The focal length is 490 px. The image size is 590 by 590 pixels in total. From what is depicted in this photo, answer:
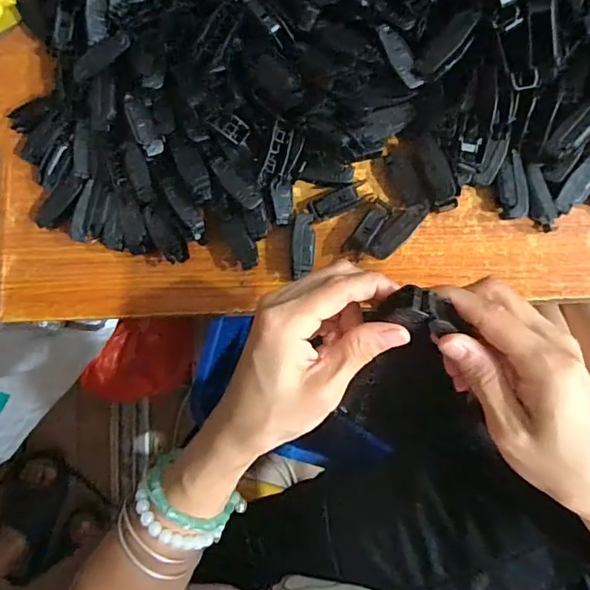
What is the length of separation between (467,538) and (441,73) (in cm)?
30.0

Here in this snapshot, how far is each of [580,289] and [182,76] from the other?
31.7 centimetres

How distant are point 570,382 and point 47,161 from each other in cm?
37.8

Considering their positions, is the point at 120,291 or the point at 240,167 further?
the point at 120,291

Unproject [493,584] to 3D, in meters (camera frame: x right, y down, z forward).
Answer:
(0.124, 0.178, 0.329)

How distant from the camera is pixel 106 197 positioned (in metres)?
0.358

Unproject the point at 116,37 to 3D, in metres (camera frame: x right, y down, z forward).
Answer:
(-0.127, -0.185, 0.326)

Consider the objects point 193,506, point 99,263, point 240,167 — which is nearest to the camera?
point 193,506

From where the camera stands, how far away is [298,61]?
0.307 metres

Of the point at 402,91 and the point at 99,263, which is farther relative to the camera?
the point at 99,263

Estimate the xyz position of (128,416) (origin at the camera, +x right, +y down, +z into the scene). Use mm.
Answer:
(-325, 228, 966)

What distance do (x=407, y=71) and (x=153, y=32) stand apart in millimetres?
176

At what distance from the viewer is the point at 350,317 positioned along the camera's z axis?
0.927 feet

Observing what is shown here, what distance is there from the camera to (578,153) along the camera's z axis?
331 millimetres

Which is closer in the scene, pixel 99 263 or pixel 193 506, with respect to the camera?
pixel 193 506

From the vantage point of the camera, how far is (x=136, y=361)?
2.835ft

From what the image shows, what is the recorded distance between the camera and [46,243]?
0.381 m

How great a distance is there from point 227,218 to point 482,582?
0.286 metres

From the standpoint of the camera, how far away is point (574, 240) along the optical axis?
352 mm

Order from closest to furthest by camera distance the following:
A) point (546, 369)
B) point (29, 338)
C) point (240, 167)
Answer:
point (546, 369)
point (240, 167)
point (29, 338)

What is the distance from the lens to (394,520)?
1.178ft

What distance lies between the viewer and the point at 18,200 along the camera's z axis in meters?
0.384

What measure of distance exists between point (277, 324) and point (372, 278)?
2.25 inches
